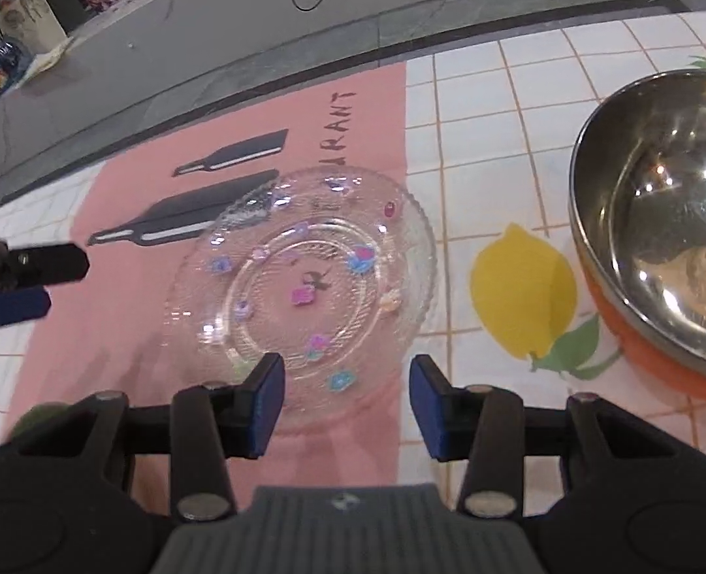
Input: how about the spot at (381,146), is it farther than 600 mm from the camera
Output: nope
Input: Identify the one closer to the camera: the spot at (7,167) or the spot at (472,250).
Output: the spot at (472,250)
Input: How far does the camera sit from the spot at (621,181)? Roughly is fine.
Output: about 150 mm
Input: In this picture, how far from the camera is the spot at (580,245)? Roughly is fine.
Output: about 133 mm
